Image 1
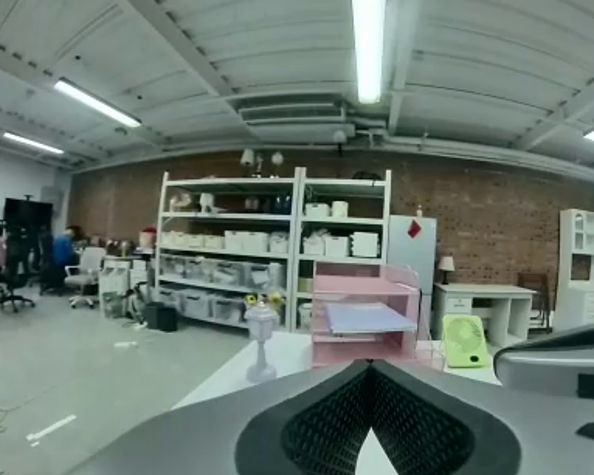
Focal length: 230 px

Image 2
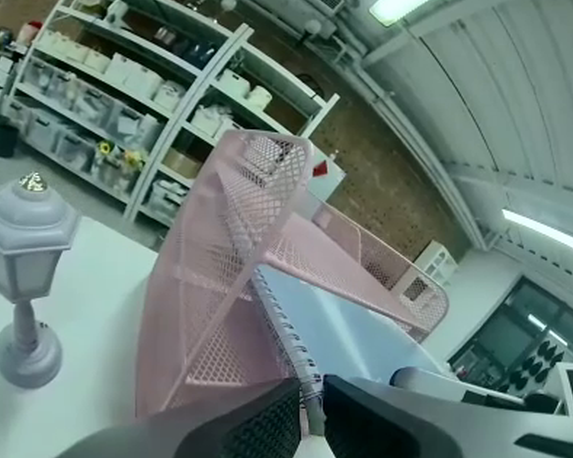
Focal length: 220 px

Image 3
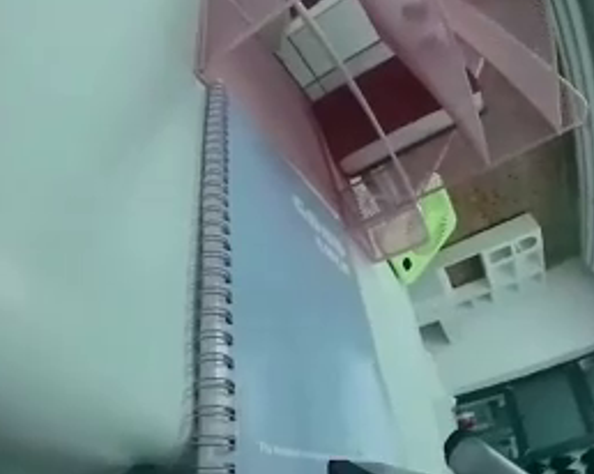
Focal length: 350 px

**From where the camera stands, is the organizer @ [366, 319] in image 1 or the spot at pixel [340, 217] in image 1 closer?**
the organizer @ [366, 319] in image 1

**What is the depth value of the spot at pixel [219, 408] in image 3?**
roughly 0.3 ft

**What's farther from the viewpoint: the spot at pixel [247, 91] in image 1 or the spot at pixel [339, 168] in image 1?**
the spot at pixel [339, 168] in image 1

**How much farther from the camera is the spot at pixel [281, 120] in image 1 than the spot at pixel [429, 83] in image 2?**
2.6 ft

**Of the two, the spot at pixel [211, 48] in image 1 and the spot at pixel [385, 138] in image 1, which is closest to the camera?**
the spot at pixel [211, 48] in image 1

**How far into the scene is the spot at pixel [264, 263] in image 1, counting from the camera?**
roughly 9.5 ft

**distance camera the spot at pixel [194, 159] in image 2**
roughly 6.5 ft

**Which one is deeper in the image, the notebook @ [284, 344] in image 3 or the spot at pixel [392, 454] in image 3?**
the spot at pixel [392, 454] in image 3

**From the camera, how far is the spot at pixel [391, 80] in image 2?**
roughly 7.6 ft

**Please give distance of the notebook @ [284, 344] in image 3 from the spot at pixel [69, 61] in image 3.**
roughly 0.5 ft

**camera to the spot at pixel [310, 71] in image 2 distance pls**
roughly 7.7 ft

